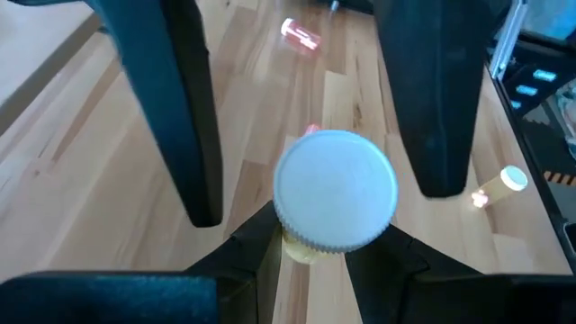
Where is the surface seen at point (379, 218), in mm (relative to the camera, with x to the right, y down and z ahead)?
(20, 12, 66)

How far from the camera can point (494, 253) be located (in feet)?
1.081

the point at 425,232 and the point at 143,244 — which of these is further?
the point at 425,232

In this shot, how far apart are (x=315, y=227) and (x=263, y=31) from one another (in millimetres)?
465

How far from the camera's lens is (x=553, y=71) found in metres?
0.613

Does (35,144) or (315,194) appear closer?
(315,194)

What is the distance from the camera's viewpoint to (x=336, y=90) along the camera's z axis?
42.6cm

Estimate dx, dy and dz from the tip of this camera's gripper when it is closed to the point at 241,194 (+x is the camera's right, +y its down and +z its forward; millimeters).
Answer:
(-61, 13, 197)

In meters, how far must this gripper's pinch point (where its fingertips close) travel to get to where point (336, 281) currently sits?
0.194

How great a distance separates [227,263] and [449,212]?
35.4cm

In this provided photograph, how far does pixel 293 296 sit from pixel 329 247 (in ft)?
0.725

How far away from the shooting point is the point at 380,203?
67 millimetres

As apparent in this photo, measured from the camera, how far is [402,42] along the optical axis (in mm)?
62

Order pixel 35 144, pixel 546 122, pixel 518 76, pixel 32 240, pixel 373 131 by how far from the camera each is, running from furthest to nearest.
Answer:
pixel 546 122 → pixel 518 76 → pixel 373 131 → pixel 35 144 → pixel 32 240

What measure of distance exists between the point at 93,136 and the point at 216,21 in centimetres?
26.5

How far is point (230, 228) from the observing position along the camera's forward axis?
285 millimetres

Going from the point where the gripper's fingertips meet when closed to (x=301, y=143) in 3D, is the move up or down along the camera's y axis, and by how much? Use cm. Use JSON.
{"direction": "up", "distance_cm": 2.4}

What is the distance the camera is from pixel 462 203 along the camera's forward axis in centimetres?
35.9

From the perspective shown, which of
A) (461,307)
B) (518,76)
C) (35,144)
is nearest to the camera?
(461,307)

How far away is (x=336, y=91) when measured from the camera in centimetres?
42.5

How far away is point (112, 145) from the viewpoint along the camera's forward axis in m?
0.307

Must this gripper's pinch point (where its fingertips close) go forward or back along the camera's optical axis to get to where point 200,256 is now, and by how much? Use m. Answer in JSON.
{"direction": "forward", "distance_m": 0.155}

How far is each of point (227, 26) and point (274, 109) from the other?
0.182 meters

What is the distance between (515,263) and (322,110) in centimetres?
29.0

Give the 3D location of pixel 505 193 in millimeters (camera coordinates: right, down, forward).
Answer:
(244, 32, 328)

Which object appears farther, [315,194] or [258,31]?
[258,31]

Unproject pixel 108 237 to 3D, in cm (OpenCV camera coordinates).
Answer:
(-16.2, 6.5, 25.8)
